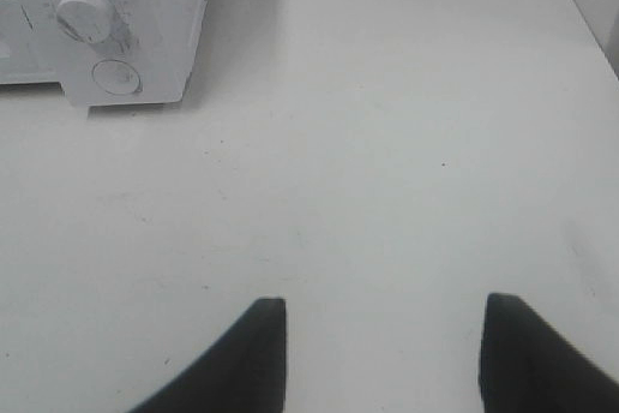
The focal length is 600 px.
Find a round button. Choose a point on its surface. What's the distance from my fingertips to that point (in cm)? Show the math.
Where the fingertips would meet: pixel (385, 340), depth ≈ 12.0 cm
Round button: pixel (115, 77), depth ≈ 48.8 cm
Forward = object depth - fingertip depth = 48.8 - 12.0 = 36.8 cm
Right of the fingertips ≈ -21.7 cm
Down from the fingertips ≈ -11.8 cm
Distance = √(forward² + right² + down²) = √(36.8² + (-21.7)² + (-11.8)²) = 44.3 cm
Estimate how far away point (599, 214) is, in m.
0.457
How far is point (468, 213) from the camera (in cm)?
45.5
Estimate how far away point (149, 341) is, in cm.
38.2
